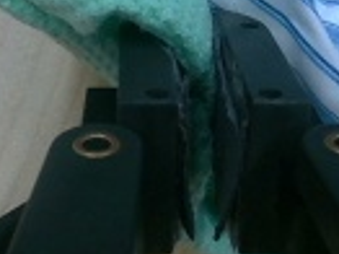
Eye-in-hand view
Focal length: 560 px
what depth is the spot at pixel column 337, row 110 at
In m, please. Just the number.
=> 0.110
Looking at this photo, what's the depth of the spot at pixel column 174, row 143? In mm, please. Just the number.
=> 82
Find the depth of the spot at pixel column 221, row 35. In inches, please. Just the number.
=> 3.8
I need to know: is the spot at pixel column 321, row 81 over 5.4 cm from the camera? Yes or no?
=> yes
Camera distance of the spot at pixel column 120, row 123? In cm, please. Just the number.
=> 8.1
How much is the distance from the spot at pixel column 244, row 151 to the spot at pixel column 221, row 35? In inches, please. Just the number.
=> 1.0
